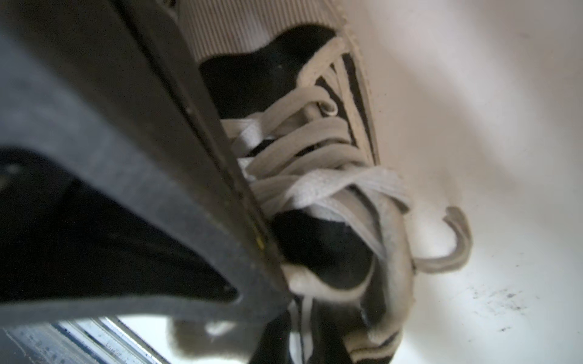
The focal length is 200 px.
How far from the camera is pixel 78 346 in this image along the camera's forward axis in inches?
9.10

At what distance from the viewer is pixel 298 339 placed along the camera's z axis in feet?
0.258

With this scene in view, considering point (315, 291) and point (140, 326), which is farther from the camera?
point (140, 326)

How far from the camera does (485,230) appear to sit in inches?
5.54

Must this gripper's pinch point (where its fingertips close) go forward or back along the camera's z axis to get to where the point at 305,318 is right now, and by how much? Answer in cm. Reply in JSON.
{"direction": "back", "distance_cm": 1.9}

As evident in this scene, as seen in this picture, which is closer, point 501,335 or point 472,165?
point 472,165

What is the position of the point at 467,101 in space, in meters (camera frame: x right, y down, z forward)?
(0.102, -0.043, 0.120)

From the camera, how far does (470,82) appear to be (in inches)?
4.61

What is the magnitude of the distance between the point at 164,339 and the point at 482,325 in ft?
0.975

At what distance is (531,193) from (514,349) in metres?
0.128

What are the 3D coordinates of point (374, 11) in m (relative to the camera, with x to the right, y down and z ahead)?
(0.044, -0.086, 0.112)

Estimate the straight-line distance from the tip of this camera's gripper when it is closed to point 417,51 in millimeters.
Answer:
138

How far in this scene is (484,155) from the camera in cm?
12.7

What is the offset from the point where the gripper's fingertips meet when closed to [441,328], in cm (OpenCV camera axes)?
(12.0, 6.4, 7.2)

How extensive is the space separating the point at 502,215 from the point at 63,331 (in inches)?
16.89

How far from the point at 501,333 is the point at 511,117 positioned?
159 millimetres

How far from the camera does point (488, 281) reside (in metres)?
0.151

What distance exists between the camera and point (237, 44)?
9.8cm

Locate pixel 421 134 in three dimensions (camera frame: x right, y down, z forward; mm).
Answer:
(79, -26, 128)

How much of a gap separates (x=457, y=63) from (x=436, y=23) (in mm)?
24

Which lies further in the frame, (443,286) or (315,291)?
(443,286)

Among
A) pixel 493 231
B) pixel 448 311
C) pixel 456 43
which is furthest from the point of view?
pixel 448 311

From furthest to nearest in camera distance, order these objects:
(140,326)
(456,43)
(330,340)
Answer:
(140,326) > (456,43) > (330,340)

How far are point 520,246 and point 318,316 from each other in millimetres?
163

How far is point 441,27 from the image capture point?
0.366 ft

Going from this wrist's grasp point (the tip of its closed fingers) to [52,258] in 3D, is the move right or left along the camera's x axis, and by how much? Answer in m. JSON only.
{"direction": "left", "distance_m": 0.053}

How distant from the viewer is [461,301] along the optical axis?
0.520ft
